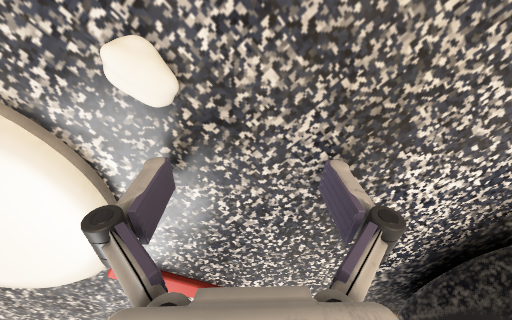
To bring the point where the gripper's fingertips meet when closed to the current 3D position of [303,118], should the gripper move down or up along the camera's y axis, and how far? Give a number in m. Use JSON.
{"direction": "up", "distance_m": 0.034}

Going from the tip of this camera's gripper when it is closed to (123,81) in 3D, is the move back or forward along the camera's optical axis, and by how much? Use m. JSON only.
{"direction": "back", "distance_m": 0.032}

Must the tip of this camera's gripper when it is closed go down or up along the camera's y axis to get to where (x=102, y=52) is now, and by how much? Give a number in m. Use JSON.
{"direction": "up", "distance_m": 0.059}

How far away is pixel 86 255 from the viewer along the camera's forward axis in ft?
0.549

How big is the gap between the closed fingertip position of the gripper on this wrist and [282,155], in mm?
26

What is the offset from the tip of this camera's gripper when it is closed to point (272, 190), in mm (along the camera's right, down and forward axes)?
(17, 14, 21)

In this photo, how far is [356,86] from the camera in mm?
117

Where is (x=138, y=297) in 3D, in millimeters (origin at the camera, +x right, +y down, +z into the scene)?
(-38, 45, 68)

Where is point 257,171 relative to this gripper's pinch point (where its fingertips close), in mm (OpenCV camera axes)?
(6, -1, 11)

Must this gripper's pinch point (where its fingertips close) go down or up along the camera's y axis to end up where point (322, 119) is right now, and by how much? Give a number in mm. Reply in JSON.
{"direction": "up", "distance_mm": 34}

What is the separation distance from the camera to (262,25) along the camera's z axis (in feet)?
0.328

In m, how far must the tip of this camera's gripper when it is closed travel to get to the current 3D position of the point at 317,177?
0.052

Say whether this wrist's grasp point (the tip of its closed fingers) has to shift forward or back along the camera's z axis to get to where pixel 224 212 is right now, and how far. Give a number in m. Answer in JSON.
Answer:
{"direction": "forward", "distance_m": 0.032}

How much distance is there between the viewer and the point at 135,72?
0.101 metres

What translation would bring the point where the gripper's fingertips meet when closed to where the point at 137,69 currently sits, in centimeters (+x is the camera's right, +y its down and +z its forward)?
(-5.3, -5.3, -3.5)

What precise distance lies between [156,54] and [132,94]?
2.4 centimetres

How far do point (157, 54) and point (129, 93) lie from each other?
25 millimetres

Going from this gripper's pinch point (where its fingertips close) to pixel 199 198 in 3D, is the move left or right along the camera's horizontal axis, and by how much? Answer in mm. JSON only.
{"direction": "left", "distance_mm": 38}

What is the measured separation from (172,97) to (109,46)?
34 millimetres

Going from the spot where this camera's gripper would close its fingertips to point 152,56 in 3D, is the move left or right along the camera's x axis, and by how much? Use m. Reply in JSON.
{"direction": "left", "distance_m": 0.046}
